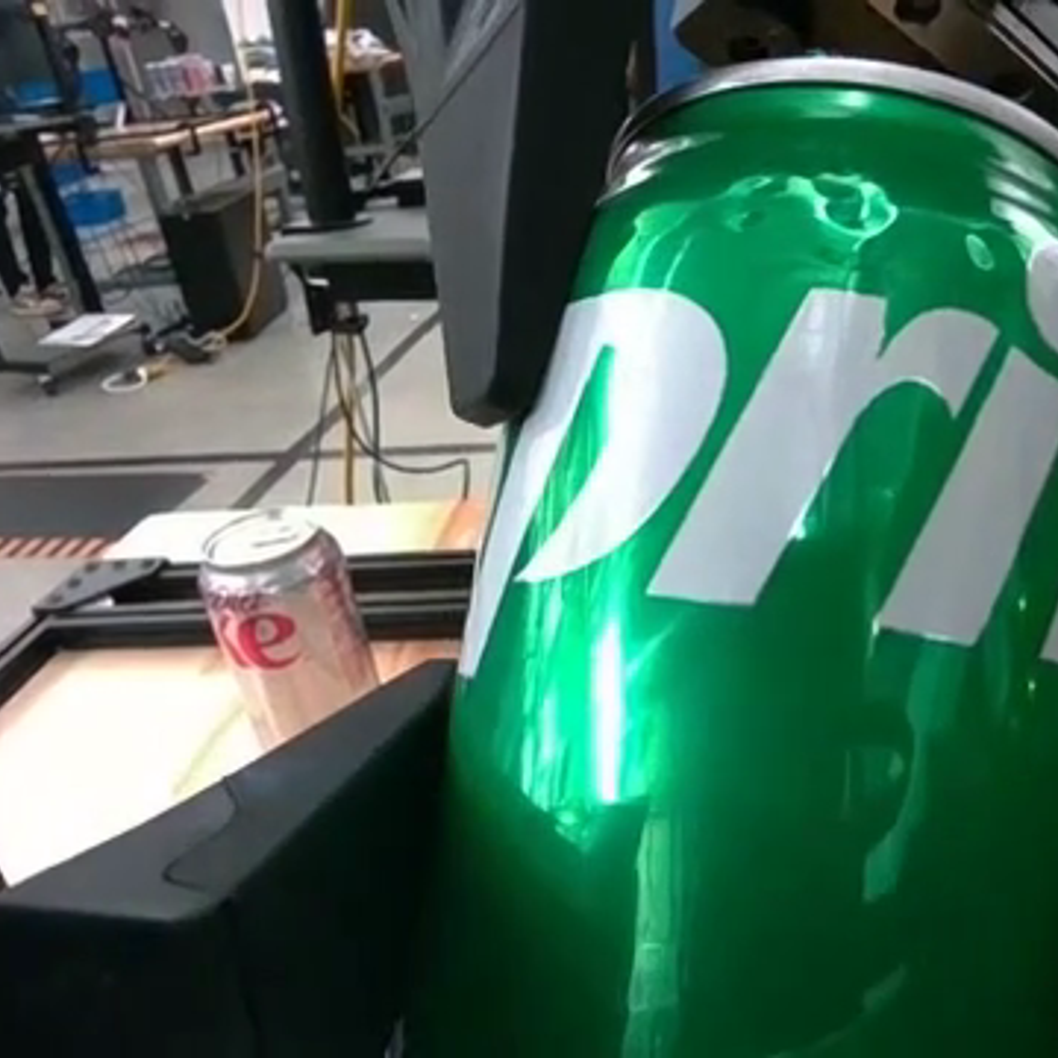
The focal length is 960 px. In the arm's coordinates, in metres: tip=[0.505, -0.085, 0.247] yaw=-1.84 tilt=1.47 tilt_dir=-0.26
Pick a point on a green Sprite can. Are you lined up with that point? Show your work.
Green Sprite can: at (800, 621)
Where the gripper would land if it went straight down: (757, 703)
Offset right in the picture ≈ 0.002 m
Offset up in the picture ≈ -0.029 m, ignoring height (the point only appears above the landing spot because of the viewpoint)
Picture right, in the arm's axes = (cos(yaw), sin(yaw)) = (cos(-1.84), sin(-1.84)) = (-0.266, -0.964)
Picture up, in the arm's axes = (-sin(yaw), cos(yaw)) = (0.964, -0.266)
Move = offset right * picture right + offset up * picture up = 0.002 * (-0.266, -0.964) + (-0.029) * (0.964, -0.266) = (-0.028, 0.006) m
Target = tip + move = (0.505, -0.085) + (-0.028, 0.006) = (0.477, -0.079) m
Length of the move = sqrt((-0.028)^2 + 0.006^2) = 0.029 m
Lined up (within 0.02 m)? 0.029 >= 0.02, so no
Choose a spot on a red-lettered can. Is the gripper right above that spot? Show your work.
Red-lettered can: at (271, 583)
Where the gripper would land if it went straight down: (757, 703)
Offset right in the picture ≈ -0.198 m
Offset up in the picture ≈ 0.284 m
Picture right, in the arm's axes = (cos(yaw), sin(yaw)) = (cos(-1.84), sin(-1.84)) = (-0.266, -0.964)
Picture up, in the arm's axes = (-sin(yaw), cos(yaw)) = (0.964, -0.266)
Move = offset right * picture right + offset up * picture up = -0.198 * (-0.266, -0.964) + 0.284 * (0.964, -0.266) = (0.326, 0.115) m
Target = tip + move = (0.505, -0.085) + (0.326, 0.115) = (0.831, 0.030) m
Length of the move = sqrt(0.326^2 + 0.115^2) = 0.346 m
Lined up (within 0.02 m)? 0.346 >= 0.02, so no
